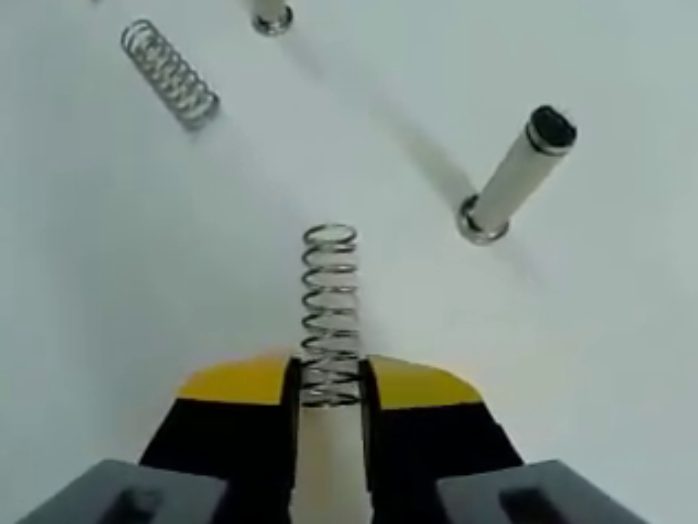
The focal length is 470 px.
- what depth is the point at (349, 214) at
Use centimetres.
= 14.8
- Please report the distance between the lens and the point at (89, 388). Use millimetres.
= 123
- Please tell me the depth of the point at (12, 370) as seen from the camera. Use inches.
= 4.8
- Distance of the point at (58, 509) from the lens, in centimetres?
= 5.4
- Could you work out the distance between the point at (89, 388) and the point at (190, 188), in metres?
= 0.074
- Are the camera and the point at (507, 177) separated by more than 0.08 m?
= yes
